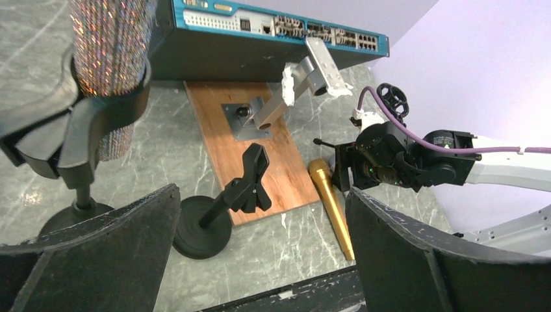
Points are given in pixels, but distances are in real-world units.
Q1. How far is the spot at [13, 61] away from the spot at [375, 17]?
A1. 95.5 centimeters.

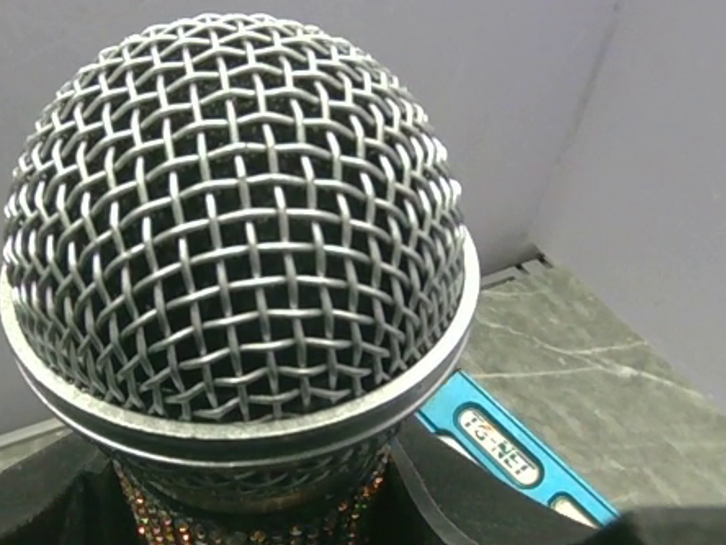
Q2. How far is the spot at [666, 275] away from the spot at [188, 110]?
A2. 64.1 centimeters.

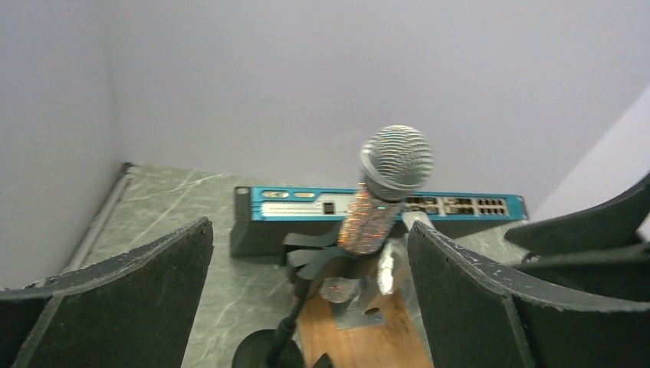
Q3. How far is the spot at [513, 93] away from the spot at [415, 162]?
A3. 66.5 centimeters.

